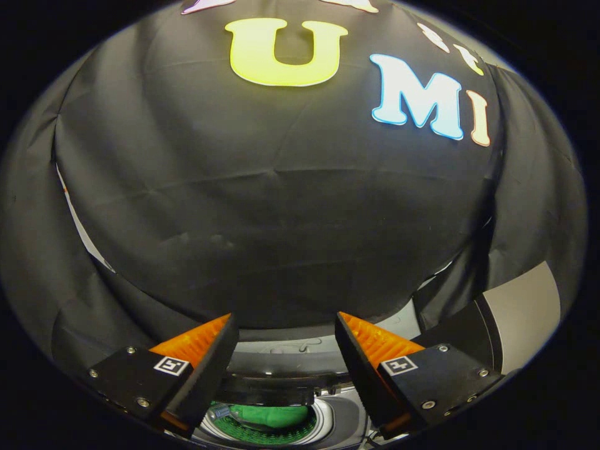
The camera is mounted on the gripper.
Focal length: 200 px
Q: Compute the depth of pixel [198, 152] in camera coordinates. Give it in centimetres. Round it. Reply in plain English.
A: Pixel [198, 152] sits about 42 cm away.
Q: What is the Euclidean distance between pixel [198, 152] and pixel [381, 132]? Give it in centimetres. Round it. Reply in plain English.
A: Around 49 cm.
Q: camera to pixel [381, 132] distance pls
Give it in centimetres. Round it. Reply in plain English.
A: Roughly 49 cm from the viewpoint.
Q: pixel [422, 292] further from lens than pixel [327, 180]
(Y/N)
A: Y
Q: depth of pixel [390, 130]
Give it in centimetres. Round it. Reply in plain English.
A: Roughly 49 cm.
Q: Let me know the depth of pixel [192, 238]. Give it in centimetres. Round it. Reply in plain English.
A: Approximately 52 cm.
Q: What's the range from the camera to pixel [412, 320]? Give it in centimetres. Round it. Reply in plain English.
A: Approximately 89 cm.
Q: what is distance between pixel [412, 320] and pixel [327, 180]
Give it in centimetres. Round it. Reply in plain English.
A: Roughly 99 cm in a straight line.
